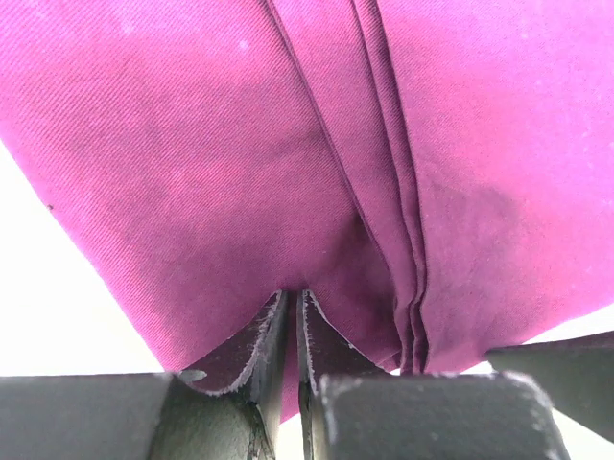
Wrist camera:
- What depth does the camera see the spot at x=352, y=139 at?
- 0.122 meters.
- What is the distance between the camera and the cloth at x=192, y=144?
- 0.111 meters.
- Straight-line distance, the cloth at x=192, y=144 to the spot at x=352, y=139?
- 0.050 meters.
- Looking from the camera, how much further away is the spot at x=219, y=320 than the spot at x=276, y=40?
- 0.029 meters.
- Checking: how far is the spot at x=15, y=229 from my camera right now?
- 0.119 meters.
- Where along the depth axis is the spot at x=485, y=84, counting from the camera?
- 0.125 meters.
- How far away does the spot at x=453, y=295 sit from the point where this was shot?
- 0.154 meters.
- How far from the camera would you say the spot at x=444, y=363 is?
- 0.168 meters.
